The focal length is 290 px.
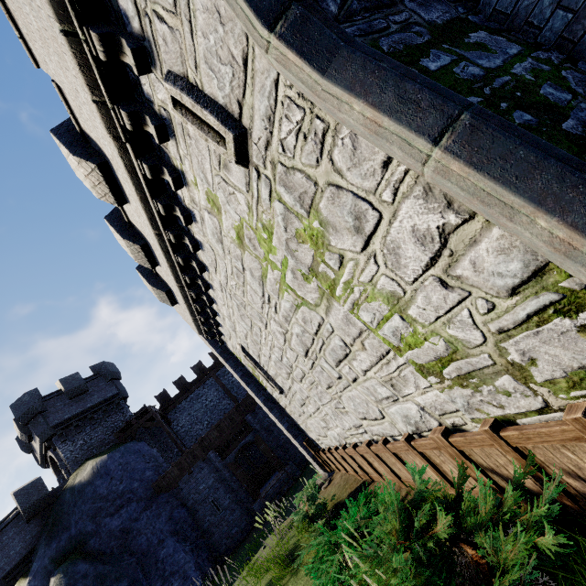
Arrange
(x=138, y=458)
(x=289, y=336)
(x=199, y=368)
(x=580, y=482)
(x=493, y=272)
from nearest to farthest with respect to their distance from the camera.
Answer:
(x=493, y=272), (x=580, y=482), (x=289, y=336), (x=138, y=458), (x=199, y=368)

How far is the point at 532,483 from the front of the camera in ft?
10.4

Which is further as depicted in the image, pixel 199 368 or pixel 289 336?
pixel 199 368

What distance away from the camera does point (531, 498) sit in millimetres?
3295

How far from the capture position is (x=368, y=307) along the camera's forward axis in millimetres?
3676

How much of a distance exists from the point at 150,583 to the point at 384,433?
16.2 meters

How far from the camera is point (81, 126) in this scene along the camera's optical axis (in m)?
6.78

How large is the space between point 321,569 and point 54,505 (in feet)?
67.7

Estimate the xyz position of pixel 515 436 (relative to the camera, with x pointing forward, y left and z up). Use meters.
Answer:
(2.88, -2.18, -1.41)

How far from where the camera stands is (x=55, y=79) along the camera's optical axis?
5863 millimetres

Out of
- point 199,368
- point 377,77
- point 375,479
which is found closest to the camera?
point 377,77

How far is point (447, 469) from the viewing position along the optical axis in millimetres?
4434

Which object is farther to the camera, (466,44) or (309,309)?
(309,309)

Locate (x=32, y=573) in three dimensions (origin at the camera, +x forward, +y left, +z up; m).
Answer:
(15.16, 13.48, -14.52)

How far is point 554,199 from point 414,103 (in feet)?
3.16

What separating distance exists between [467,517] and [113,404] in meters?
27.8

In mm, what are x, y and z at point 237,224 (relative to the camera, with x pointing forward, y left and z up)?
(5062, 957, 1179)

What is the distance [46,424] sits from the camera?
20.6m

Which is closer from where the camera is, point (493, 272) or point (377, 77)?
point (377, 77)

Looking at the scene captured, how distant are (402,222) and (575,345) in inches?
60.8

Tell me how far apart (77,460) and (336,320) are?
2508 centimetres

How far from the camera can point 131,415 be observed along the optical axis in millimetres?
24109

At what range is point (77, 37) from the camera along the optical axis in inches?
162
